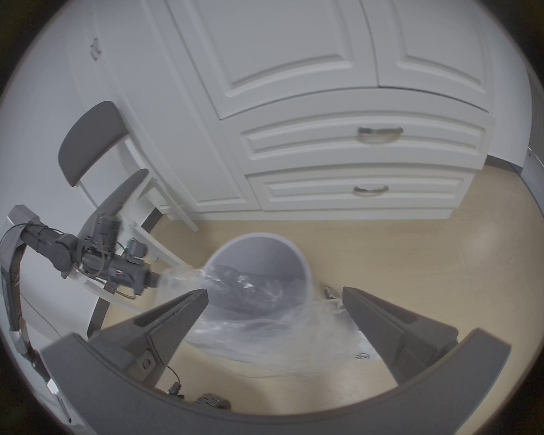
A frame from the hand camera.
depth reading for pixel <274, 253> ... 32 cm.
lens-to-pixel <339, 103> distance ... 25 cm.
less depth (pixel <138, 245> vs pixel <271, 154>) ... Pixel <138, 245>.
